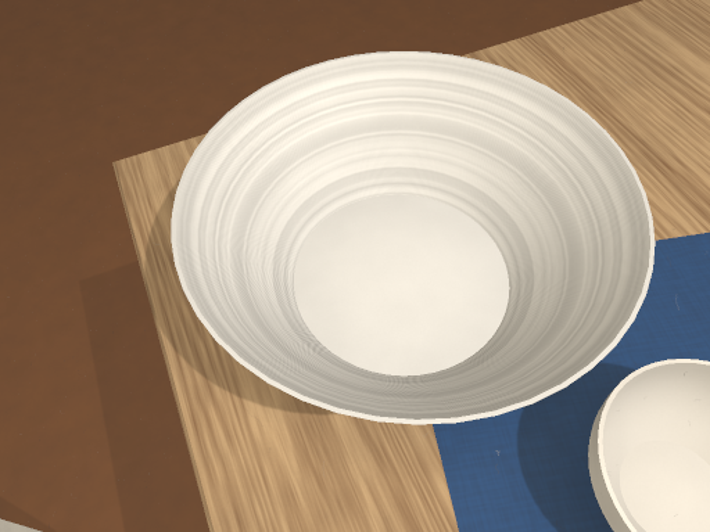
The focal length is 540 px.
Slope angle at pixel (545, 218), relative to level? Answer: Roughly 56°
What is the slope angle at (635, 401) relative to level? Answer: Roughly 59°
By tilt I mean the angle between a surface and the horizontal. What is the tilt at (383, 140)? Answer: Roughly 56°
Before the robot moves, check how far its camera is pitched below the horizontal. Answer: Roughly 56°
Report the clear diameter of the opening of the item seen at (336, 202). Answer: Roughly 19cm
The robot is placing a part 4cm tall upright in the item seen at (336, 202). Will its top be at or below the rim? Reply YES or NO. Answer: YES
